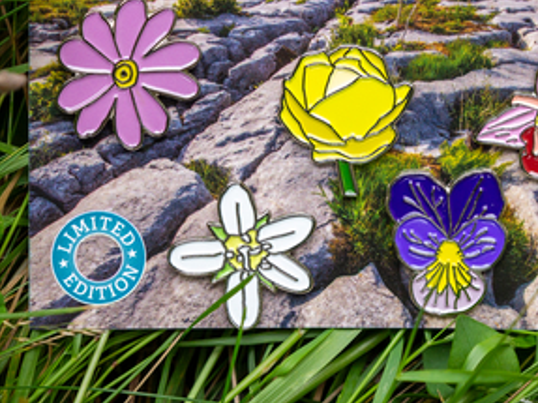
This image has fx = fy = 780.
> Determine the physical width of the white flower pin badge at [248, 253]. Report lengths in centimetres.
~3.1 cm
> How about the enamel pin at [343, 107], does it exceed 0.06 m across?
no
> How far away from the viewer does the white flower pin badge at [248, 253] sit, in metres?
~0.176 m
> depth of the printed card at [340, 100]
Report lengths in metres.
~0.174 m
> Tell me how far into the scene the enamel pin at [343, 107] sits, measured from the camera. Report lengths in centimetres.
~17.4 cm
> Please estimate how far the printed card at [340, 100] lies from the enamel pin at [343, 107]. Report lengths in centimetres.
~0.2 cm
